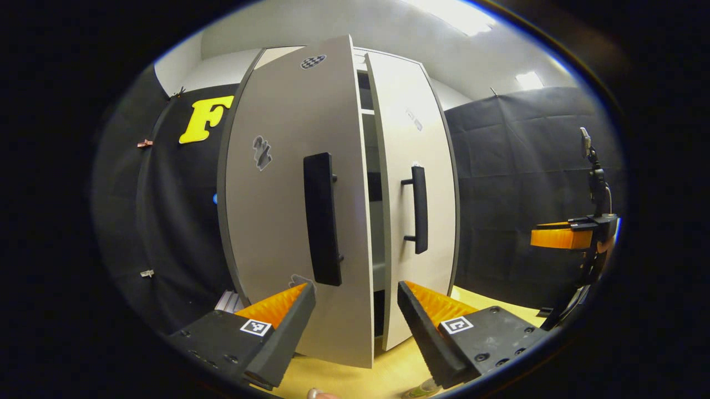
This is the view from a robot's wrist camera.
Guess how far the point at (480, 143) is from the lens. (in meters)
Somewhere near 0.912 meters.
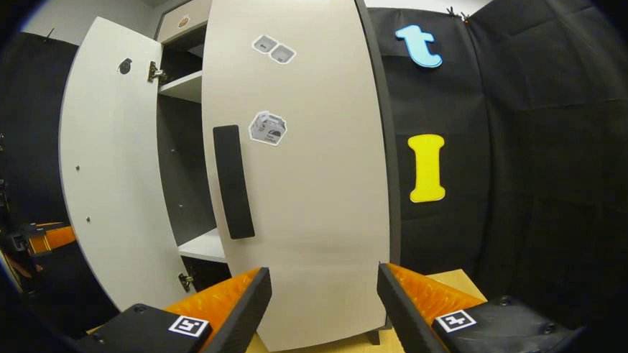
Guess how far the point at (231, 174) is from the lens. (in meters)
Somewhere near 0.297 meters.
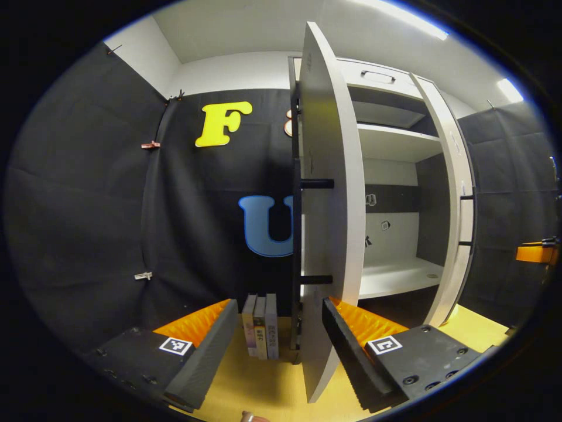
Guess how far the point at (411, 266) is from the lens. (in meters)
Somewhere near 0.525 meters.
